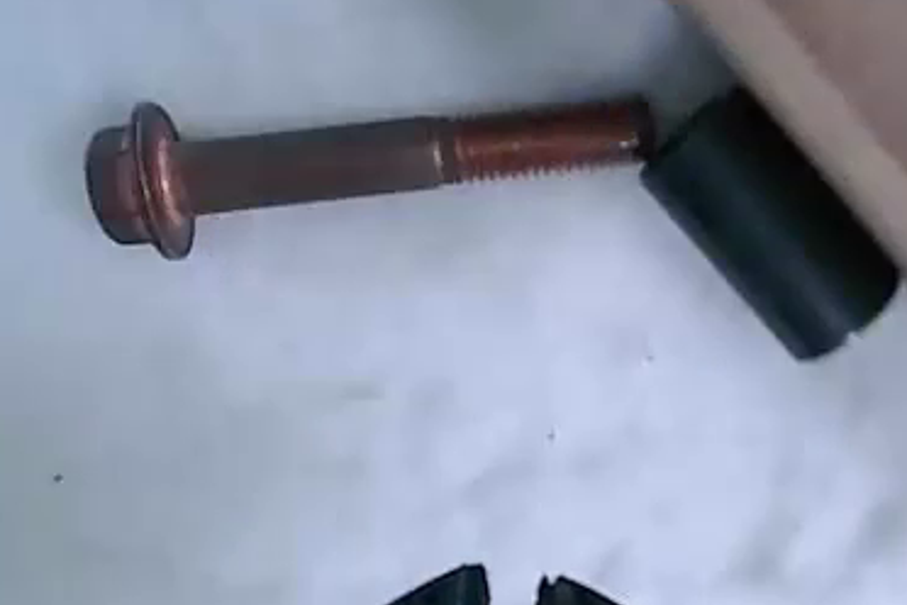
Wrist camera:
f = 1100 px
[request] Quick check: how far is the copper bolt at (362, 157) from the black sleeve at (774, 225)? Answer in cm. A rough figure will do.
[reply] 6
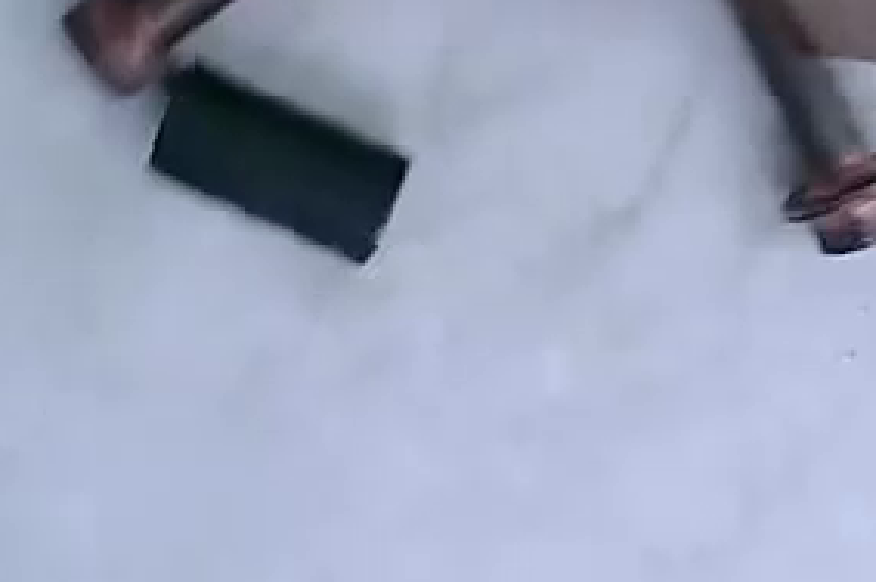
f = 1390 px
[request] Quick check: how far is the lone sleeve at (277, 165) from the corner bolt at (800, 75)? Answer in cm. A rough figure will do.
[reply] 8
